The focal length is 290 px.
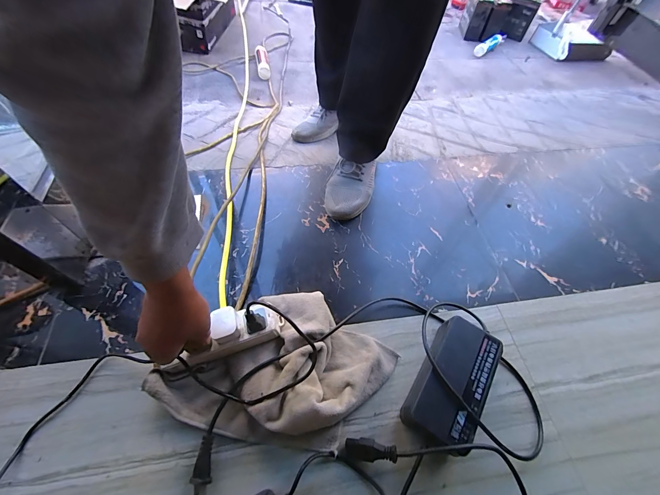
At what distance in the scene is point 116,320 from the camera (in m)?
0.466

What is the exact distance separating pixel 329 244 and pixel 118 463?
1.437 feet

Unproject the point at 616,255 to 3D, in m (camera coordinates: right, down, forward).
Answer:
(0.578, 0.015, 0.586)

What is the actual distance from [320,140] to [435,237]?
0.405 m

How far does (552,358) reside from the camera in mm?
474

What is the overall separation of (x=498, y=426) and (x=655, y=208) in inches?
26.39

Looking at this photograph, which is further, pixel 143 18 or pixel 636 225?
pixel 636 225

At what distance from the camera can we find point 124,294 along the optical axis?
48.7cm

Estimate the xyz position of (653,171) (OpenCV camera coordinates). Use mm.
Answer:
(829, -196, 743)

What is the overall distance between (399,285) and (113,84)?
471 millimetres

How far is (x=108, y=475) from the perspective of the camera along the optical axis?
36.3 centimetres

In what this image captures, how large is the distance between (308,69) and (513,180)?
0.972 m

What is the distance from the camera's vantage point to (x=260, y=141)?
2.608ft

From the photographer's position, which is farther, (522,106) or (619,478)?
(522,106)

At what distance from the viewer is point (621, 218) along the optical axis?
0.645m

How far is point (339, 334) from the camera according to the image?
1.523 ft

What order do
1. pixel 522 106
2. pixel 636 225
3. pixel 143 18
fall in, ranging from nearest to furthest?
pixel 143 18 < pixel 636 225 < pixel 522 106

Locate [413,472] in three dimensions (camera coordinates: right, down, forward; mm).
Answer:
(106, 285, 369)

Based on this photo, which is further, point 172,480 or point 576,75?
point 576,75

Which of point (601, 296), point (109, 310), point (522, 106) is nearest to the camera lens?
point (109, 310)

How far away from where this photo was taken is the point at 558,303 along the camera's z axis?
1.736 ft

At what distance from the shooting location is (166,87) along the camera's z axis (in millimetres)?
209

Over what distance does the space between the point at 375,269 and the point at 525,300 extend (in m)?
0.275
